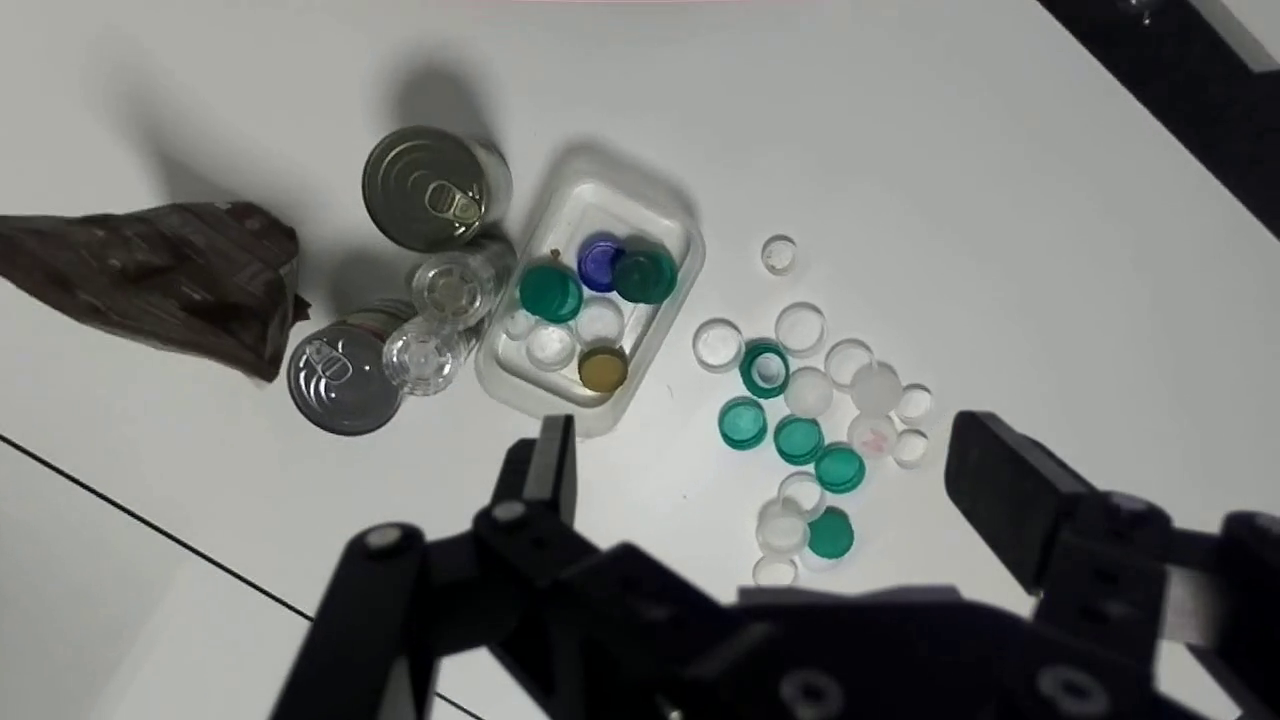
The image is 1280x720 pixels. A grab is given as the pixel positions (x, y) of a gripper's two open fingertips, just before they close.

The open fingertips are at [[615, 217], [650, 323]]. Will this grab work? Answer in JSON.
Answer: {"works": true}

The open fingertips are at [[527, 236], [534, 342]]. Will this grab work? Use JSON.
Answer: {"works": false, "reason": "off_balance"}

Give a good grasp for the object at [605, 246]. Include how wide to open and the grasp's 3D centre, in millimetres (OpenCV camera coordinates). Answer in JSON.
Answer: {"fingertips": [[616, 307], [632, 235]], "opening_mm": 56, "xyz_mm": [-4, -66, 522]}

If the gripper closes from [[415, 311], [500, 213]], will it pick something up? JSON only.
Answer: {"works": false, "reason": "finger_hits_object"}

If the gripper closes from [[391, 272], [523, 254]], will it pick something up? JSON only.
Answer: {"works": true}

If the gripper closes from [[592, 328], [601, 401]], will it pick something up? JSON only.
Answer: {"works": true}

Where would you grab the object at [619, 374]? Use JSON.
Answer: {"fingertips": [[564, 363], [640, 367]]}

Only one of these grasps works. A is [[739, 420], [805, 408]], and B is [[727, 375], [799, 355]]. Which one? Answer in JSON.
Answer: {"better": "B", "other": "misses"}

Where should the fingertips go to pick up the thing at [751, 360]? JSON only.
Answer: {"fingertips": [[732, 390], [795, 343]]}

